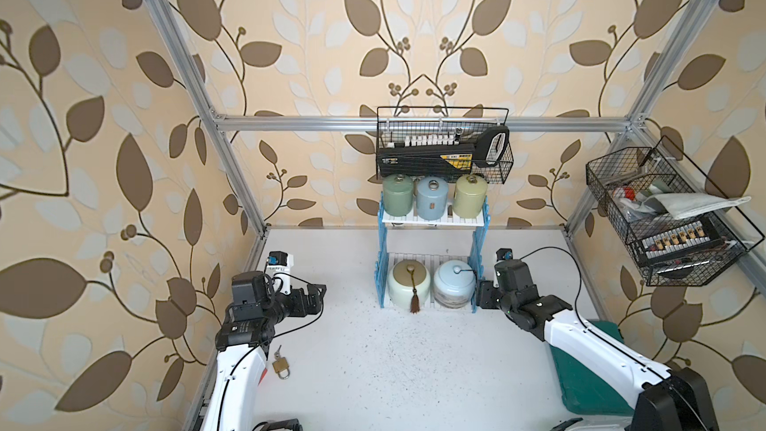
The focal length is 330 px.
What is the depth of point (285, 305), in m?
0.68
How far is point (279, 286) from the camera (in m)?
0.70
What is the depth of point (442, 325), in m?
0.98
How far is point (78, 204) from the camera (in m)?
0.57
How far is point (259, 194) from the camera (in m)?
1.16
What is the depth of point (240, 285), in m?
0.58
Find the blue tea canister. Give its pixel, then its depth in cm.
(432, 195), 81.0 cm
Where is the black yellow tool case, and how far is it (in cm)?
(464, 159), 83.5 cm
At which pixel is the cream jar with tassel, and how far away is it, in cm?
(409, 280), 92.8 cm
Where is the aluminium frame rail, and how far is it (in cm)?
(214, 125), 93.2 cm
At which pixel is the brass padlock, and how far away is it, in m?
(281, 365), 0.893 m
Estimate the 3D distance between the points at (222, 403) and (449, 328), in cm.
65.5
